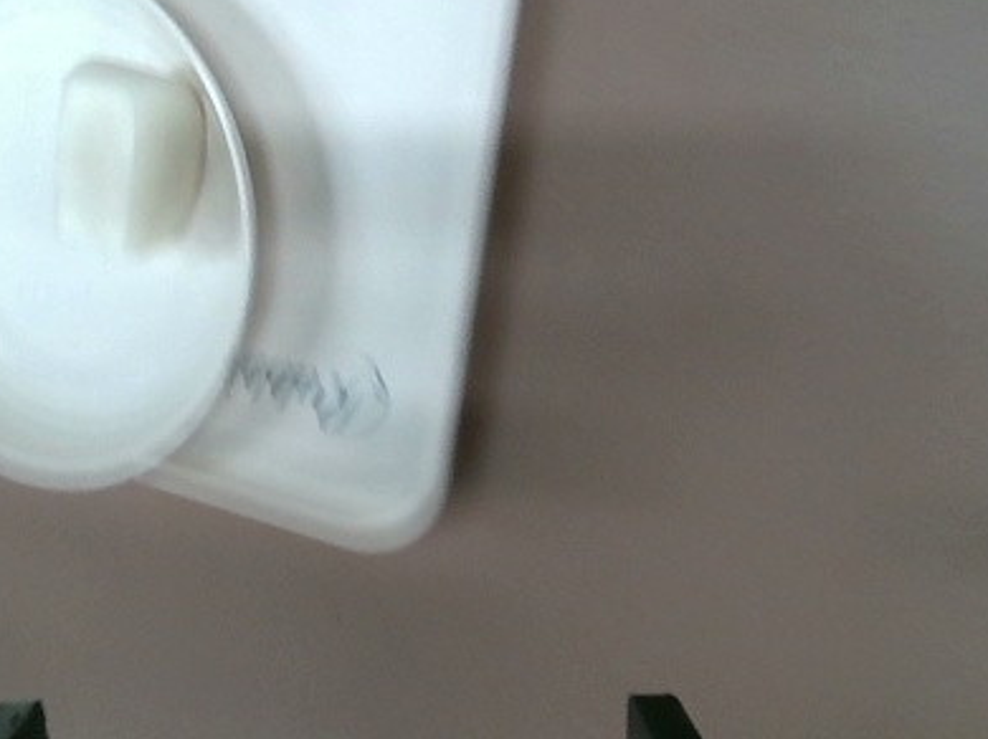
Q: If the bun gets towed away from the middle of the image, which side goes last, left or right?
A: Right
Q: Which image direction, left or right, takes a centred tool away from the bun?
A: Right
